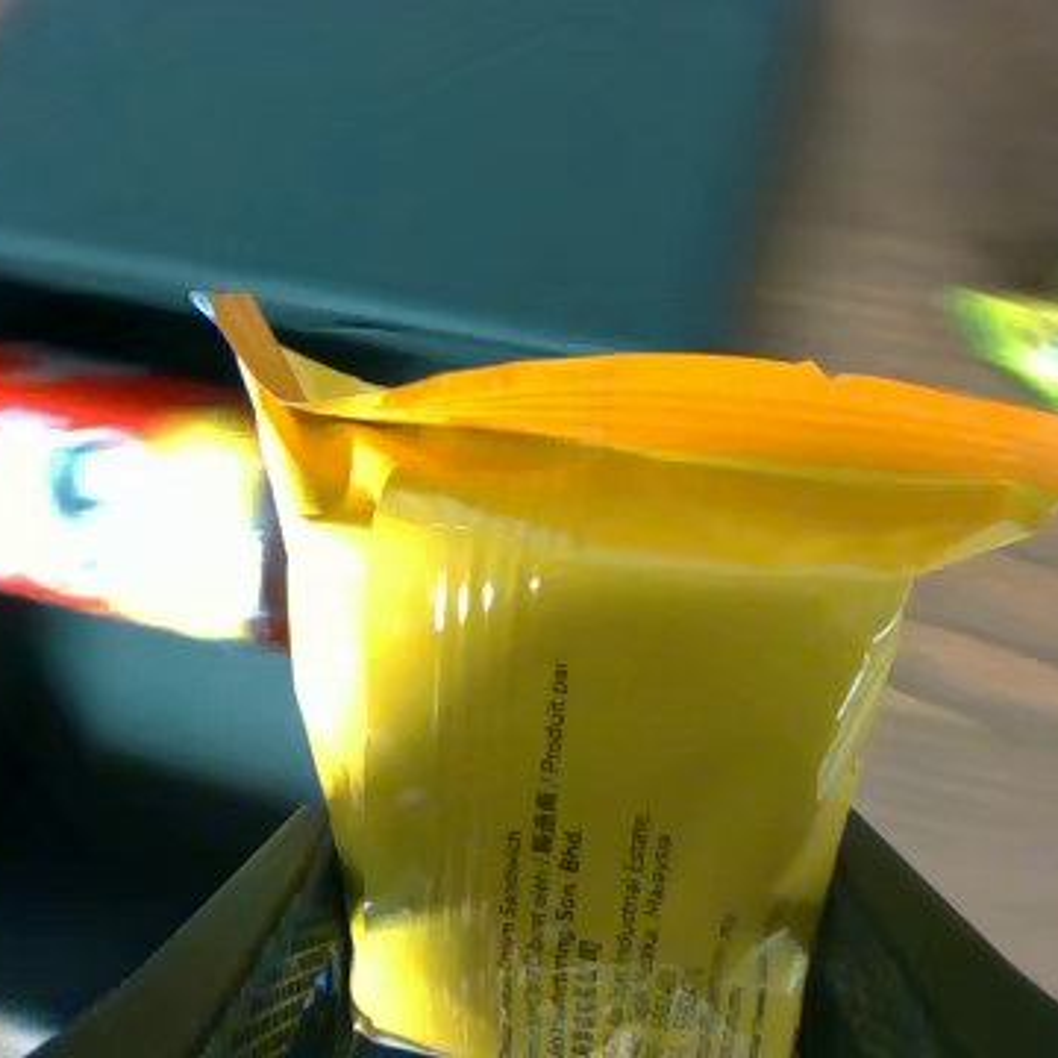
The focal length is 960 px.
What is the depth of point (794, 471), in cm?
7.0
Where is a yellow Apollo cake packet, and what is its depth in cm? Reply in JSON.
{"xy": [615, 542], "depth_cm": 6.9}
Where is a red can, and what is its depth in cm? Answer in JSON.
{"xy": [60, 468], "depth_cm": 22.4}
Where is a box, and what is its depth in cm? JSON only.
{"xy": [459, 171], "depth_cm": 20.7}
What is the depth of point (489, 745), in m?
0.074
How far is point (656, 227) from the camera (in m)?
0.197
